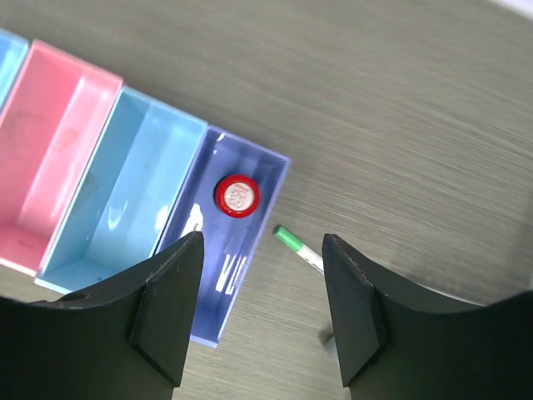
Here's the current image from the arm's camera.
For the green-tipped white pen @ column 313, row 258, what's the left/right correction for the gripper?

Right 5.0 cm

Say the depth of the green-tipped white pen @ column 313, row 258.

34.0 cm

